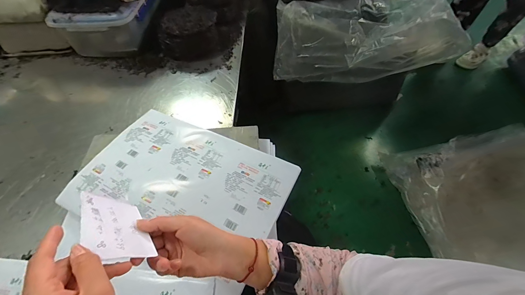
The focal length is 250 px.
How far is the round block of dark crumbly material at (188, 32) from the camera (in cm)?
95.9
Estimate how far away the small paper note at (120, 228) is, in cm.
32.0
